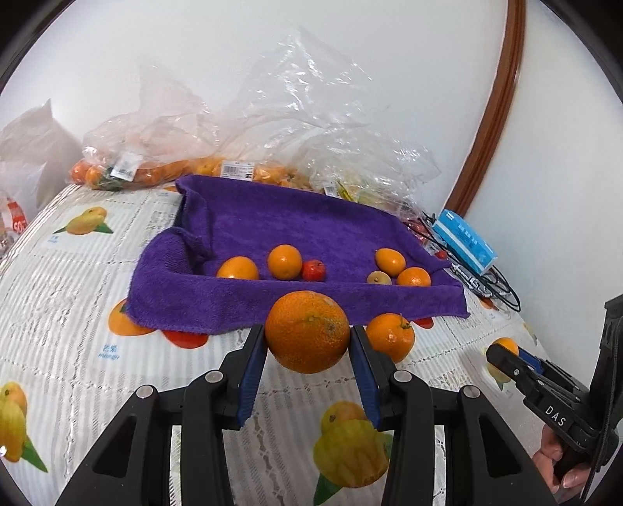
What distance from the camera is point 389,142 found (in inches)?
11.06

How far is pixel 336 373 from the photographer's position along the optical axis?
165 mm

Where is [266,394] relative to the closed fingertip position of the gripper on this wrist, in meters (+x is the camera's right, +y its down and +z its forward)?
(-0.026, 0.044, 0.007)

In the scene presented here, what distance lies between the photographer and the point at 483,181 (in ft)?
1.859

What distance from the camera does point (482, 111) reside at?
1.543 ft

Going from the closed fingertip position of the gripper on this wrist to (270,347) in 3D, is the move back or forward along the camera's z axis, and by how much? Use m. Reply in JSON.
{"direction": "back", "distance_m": 0.022}

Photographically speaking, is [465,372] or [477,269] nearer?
[465,372]

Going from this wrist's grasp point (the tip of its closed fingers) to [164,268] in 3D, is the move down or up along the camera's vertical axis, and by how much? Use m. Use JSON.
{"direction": "up", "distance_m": 0.036}

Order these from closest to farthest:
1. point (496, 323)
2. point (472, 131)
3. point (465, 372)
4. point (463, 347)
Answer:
1. point (465, 372)
2. point (463, 347)
3. point (496, 323)
4. point (472, 131)

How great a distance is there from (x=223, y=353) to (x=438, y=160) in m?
0.713

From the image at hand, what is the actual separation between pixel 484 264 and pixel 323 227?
341 millimetres

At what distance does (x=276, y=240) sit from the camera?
273mm

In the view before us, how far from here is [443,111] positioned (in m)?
0.466

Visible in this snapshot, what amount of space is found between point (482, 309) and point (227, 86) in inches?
24.26

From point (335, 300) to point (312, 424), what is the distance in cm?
9.6

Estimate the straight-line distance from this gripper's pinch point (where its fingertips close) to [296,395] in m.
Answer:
0.050

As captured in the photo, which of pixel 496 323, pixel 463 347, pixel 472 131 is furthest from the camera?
pixel 472 131

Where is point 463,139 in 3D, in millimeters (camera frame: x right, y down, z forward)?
(477, -398, 532)

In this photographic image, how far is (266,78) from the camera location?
22.7cm

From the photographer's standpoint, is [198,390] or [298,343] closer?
[198,390]

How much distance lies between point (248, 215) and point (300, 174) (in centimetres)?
12.6

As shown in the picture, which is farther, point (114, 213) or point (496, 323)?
point (496, 323)

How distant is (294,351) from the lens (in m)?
0.100

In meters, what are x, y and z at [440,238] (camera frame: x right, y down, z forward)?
(0.282, -0.068, 0.447)

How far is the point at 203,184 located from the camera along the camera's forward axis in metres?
0.277

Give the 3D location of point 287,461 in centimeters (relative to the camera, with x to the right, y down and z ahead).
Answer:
(-1.1, 10.9, 10.4)

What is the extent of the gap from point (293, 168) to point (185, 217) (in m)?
0.215
